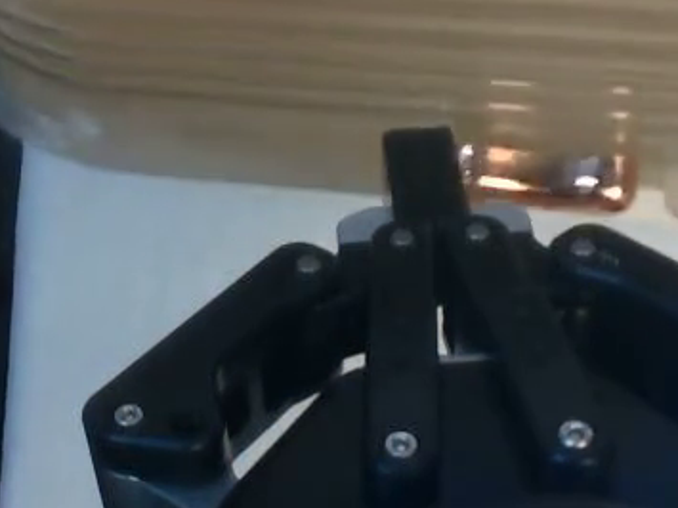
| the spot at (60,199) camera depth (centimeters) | 53 |
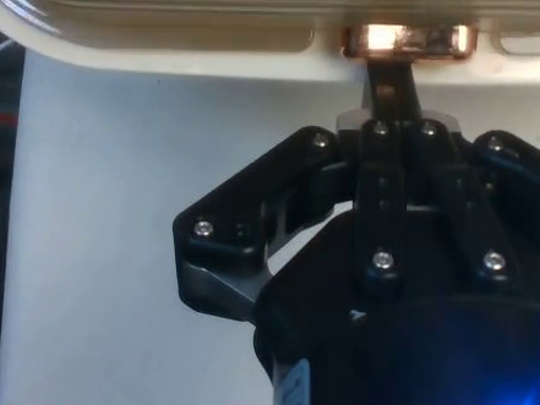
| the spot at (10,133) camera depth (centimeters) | 126 |
